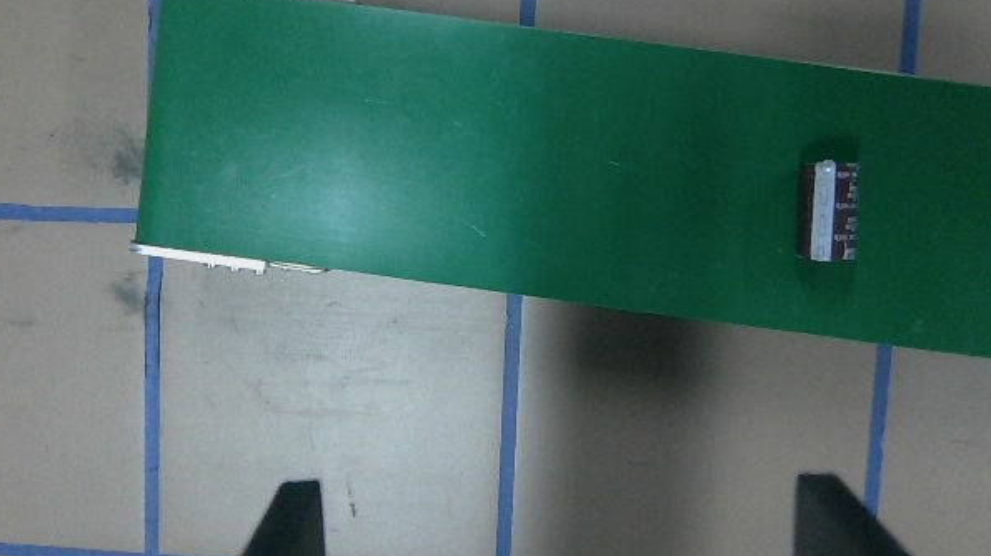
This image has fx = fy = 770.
Prompt: Is the green conveyor belt left or right of the gripper, and by how much? (Unit: millimetres) Tell me briefly.
Response: 58 mm right.

Prompt: In the gripper's own coordinates, how far up or down is the green conveyor belt from its approach axis? (Unit: millimetres) Tell me briefly.
Response: 53 mm up.

Prompt: How far must the end effector move forward until its tips are level with the green conveyor belt? (Unit: millimetres) Tell me briefly.
Response: 277 mm forward.

